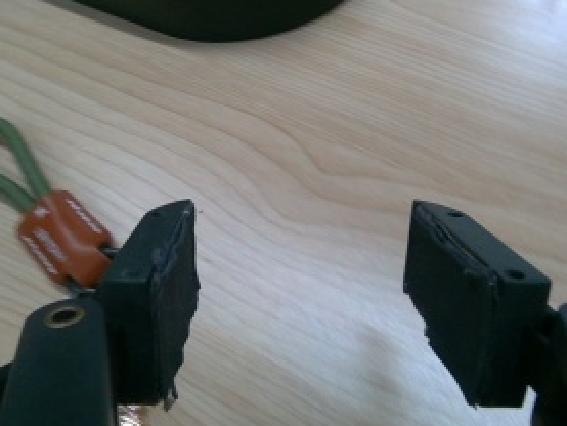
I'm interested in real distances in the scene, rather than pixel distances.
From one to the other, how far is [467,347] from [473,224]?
0.079 feet

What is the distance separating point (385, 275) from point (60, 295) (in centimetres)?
11.8

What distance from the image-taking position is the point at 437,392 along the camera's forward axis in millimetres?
137

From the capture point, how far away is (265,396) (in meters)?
0.140

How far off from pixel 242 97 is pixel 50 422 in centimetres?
17.0

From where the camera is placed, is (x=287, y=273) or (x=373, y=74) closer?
(x=287, y=273)

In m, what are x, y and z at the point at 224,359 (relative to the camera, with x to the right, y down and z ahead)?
(-0.020, 0.048, 0.146)

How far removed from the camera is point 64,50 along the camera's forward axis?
0.746 feet

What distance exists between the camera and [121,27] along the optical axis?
0.760 ft

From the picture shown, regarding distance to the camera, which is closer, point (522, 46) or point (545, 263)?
point (545, 263)

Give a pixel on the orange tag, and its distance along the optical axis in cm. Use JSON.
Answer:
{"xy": [60, 238], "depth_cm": 15.8}

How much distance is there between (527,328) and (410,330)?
0.076m

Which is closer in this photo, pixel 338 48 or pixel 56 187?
pixel 56 187

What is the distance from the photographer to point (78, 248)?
156 millimetres

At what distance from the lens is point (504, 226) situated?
16.1 cm

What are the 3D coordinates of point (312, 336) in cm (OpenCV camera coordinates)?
(0.9, 4.1, 14.7)

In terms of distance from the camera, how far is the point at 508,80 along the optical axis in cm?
19.3

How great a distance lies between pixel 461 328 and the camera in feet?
0.263
